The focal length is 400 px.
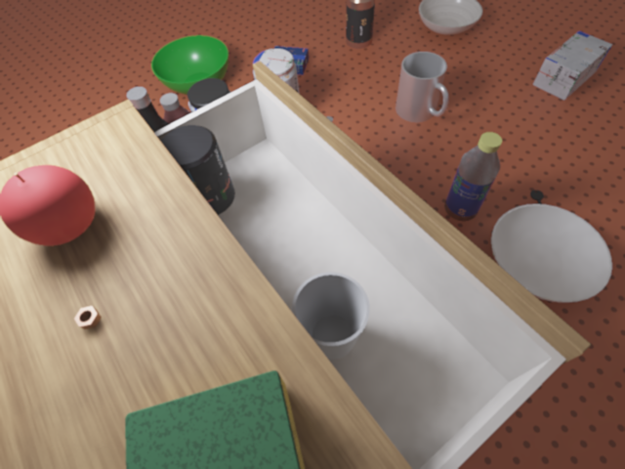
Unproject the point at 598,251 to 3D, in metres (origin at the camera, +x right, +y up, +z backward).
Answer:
(0.461, -0.028, -0.641)

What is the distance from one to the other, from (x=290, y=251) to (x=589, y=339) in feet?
1.552

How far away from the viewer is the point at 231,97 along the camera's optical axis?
1.770 feet

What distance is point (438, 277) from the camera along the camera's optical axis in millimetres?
422

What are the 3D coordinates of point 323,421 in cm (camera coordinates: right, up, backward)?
(0.8, -13.4, -28.6)

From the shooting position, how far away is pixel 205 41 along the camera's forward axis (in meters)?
0.970

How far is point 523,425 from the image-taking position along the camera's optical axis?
546 mm

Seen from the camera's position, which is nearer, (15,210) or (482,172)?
(15,210)

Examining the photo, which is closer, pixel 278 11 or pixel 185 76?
pixel 185 76

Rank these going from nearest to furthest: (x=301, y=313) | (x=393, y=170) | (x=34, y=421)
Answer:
1. (x=34, y=421)
2. (x=301, y=313)
3. (x=393, y=170)

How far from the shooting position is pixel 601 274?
62.1 cm

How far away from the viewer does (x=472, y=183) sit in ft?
2.086

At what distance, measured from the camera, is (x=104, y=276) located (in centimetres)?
36.0

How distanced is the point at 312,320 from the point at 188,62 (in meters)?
0.815

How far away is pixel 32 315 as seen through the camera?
0.344 metres

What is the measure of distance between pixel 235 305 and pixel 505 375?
0.975ft

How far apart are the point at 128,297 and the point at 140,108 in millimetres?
383
